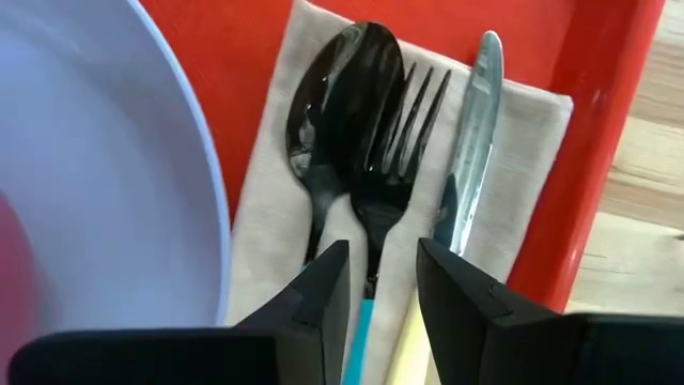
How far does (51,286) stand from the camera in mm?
145

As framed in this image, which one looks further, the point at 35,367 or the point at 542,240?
the point at 542,240

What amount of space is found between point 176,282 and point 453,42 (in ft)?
0.501

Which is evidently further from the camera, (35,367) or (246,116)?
(246,116)

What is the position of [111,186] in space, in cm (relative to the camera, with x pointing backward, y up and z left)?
(-14.2, 0.3, 9.8)

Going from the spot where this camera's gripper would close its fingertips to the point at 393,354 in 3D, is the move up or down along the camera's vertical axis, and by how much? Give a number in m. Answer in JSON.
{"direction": "down", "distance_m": 0.053}

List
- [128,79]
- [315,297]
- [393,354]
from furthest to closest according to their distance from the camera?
[393,354], [128,79], [315,297]

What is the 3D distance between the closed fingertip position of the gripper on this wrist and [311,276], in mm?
37

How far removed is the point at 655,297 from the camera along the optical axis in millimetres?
163

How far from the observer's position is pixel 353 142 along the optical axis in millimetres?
133

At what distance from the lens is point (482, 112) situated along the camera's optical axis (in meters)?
0.136

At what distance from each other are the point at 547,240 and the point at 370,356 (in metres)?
0.090

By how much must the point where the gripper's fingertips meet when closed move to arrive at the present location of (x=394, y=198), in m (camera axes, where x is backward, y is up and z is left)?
(-0.030, 0.016, -0.009)

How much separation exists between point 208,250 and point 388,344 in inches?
3.42

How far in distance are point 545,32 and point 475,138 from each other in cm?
5.6

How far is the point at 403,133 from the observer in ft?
0.441

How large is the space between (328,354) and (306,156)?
0.083 metres

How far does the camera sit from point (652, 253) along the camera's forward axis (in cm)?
16.0

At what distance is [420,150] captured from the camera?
13.7cm

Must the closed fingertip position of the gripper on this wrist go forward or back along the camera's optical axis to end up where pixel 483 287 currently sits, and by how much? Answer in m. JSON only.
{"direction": "back", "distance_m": 0.039}

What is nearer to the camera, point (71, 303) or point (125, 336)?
point (125, 336)

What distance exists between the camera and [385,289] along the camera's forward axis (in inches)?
5.95

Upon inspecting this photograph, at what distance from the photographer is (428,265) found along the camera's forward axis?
0.287ft

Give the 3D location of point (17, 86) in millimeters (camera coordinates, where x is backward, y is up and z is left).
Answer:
(-136, 42, 130)

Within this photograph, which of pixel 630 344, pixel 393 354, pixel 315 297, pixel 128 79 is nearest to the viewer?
pixel 630 344

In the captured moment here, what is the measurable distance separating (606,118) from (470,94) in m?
0.051

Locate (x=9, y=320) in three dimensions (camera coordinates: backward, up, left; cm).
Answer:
(-14.3, -5.3, 14.1)
